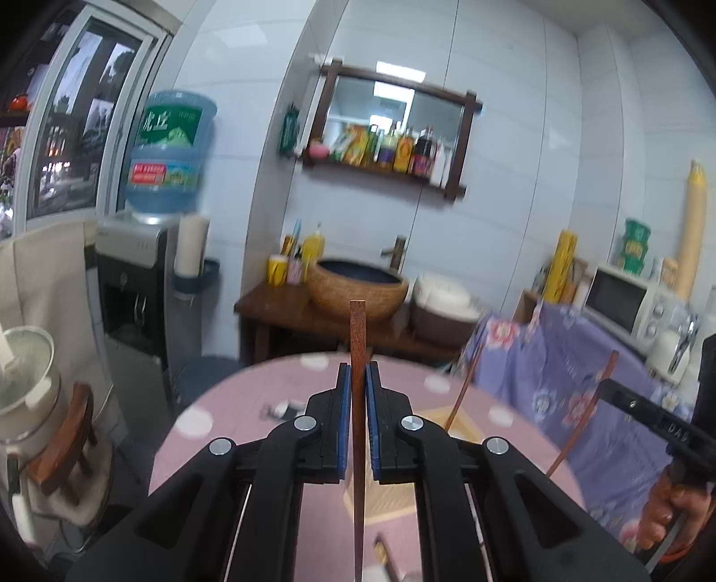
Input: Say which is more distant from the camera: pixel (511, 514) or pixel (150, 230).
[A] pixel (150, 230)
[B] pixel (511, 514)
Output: [A]
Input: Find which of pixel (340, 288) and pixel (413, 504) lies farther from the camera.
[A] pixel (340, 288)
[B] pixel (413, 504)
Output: [A]
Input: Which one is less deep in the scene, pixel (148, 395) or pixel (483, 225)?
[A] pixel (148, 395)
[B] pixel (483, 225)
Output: [A]
